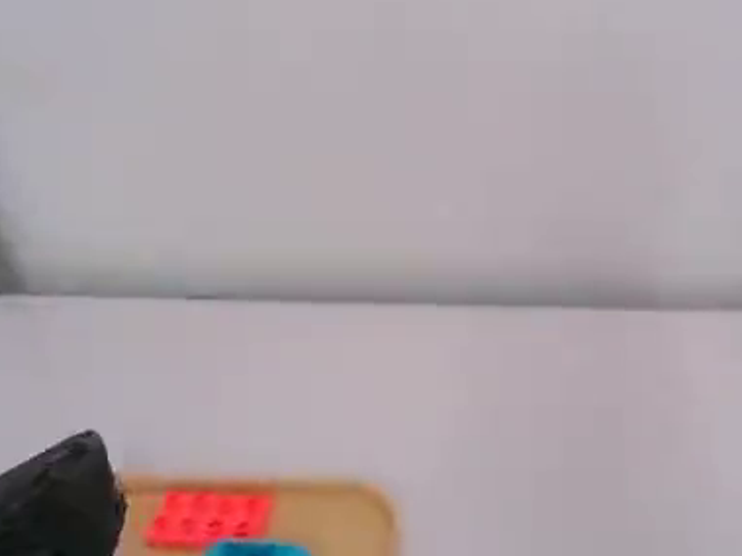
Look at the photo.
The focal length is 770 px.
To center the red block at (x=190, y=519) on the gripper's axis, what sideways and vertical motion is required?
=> 0.17 m to the left and 0.28 m down
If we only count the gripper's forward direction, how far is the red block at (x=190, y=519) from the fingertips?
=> 0.23 m
